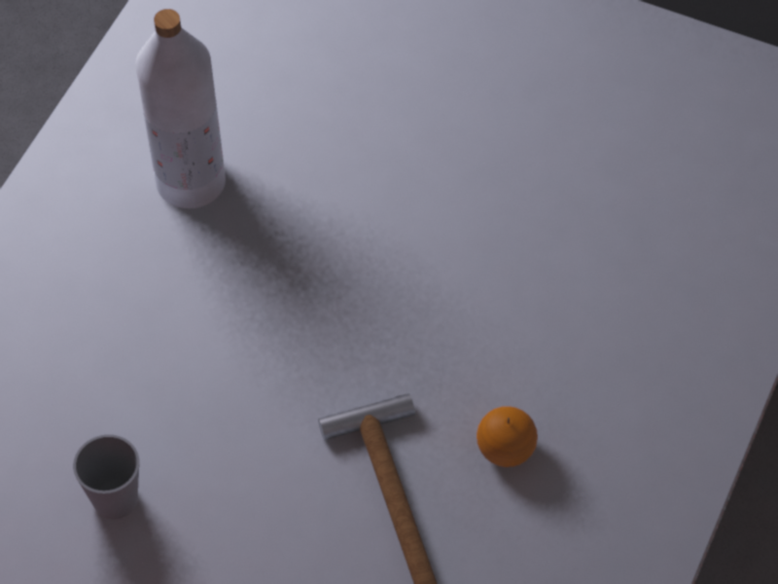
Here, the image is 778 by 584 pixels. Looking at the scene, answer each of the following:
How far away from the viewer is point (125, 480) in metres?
2.382

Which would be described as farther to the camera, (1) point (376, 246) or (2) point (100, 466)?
(1) point (376, 246)

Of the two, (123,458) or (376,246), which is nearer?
(123,458)

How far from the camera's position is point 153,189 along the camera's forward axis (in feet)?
8.568

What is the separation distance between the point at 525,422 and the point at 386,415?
0.542 feet

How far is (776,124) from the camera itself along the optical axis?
8.729 ft

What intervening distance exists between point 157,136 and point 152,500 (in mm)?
437

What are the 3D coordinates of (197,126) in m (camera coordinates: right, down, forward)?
(-0.226, -0.196, 2.465)

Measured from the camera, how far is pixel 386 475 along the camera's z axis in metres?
2.363

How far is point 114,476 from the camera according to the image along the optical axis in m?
2.381

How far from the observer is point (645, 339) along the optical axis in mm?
2488

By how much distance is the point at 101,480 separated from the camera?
237.8 cm

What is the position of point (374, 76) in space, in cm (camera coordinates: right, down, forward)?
(-1.8, -28.0, 270.7)

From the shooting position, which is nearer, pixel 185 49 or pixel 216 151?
pixel 185 49

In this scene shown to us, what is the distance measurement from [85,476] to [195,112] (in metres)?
0.445

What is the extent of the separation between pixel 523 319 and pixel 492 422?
0.191m

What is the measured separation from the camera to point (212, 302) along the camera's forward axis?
2.520 meters
